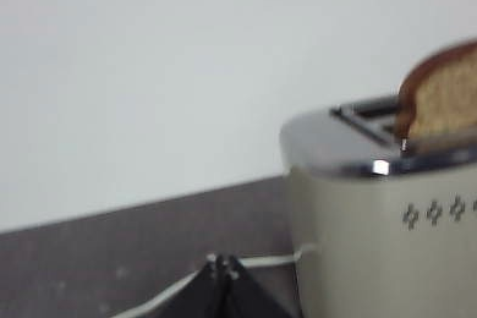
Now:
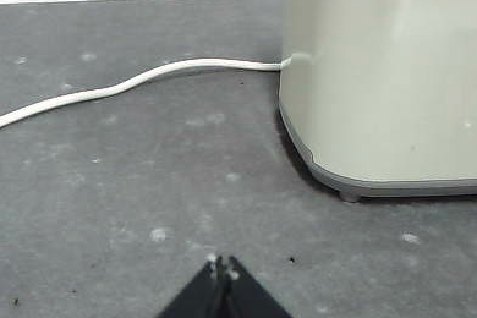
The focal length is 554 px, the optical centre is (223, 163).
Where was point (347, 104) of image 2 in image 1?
out of view
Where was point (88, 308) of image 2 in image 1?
out of view
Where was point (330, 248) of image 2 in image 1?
out of view
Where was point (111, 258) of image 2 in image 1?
out of view
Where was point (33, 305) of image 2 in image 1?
out of view
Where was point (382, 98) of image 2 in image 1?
out of view
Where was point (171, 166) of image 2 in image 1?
out of view
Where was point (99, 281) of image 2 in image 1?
out of view
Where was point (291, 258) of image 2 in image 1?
out of view
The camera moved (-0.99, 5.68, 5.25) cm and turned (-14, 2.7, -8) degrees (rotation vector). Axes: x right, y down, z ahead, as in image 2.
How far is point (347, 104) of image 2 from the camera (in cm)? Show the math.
Match in image 1: out of view, so can't triangulate
Depth by eye: about 31.1 cm
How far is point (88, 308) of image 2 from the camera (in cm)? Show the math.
Match in image 1: out of view, so can't triangulate
Depth by eye: about 27.6 cm
